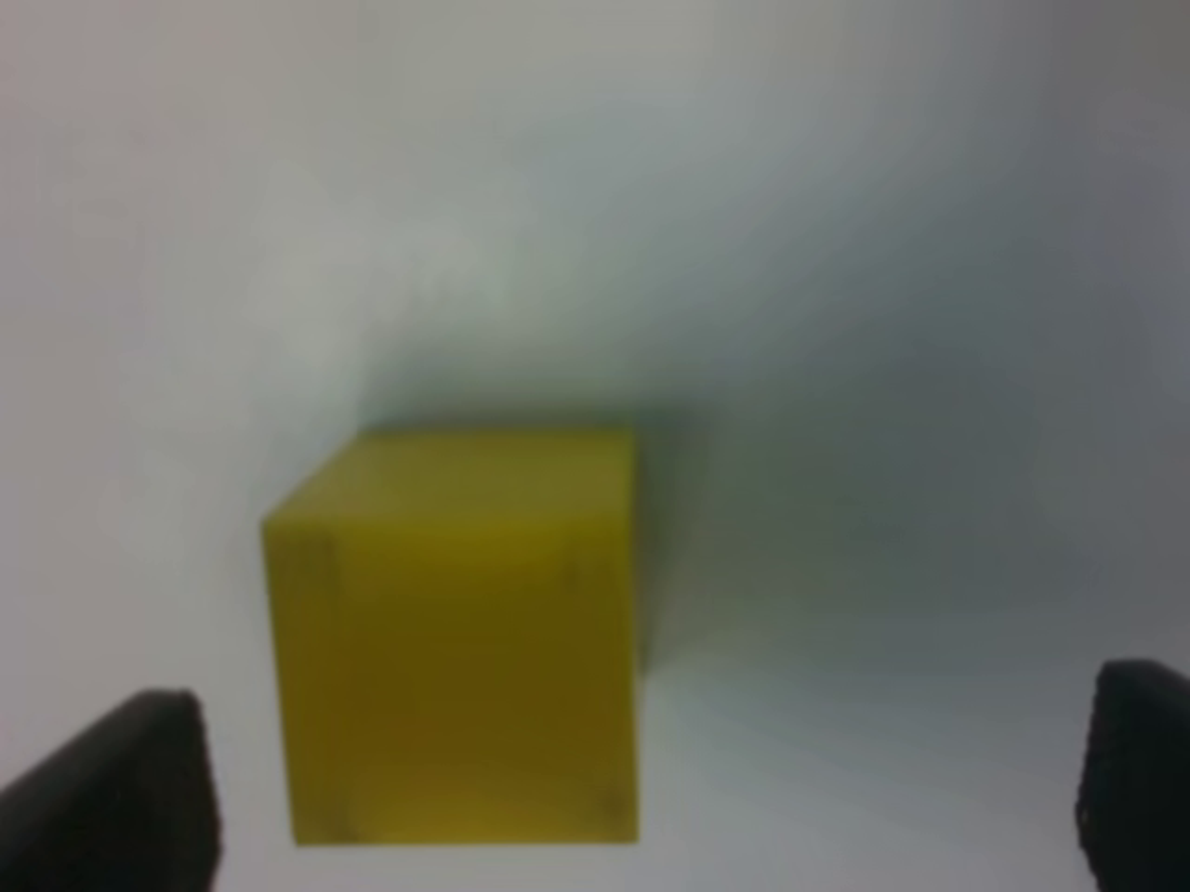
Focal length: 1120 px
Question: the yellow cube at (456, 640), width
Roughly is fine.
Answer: Probably around 0.04 meters.

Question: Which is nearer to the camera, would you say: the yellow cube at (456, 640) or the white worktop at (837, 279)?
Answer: Going with the yellow cube.

